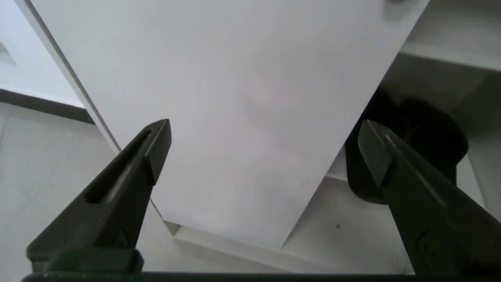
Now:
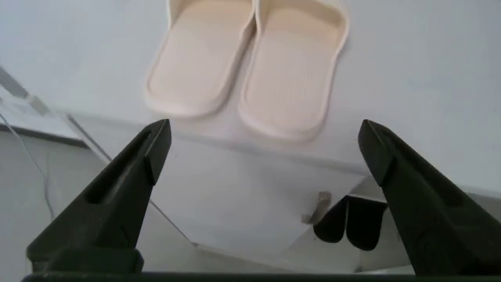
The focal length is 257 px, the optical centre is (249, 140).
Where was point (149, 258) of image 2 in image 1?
hidden
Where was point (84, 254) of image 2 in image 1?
on the gripper
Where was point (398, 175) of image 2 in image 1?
on the gripper
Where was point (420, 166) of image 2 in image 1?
on the gripper
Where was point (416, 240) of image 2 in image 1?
on the gripper
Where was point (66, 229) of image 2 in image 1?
on the gripper
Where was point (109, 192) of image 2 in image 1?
on the gripper
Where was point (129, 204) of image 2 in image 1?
on the gripper
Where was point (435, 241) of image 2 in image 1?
on the gripper
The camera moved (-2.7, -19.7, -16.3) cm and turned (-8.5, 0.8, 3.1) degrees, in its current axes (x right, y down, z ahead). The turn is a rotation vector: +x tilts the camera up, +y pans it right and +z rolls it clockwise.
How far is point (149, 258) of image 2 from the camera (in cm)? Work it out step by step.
Match in image 1: hidden, so can't triangulate
Depth ≈ 76.6 cm
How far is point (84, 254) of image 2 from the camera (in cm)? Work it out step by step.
Match in image 1: it moves with the camera, so can't triangulate
Depth ≈ 5.8 cm
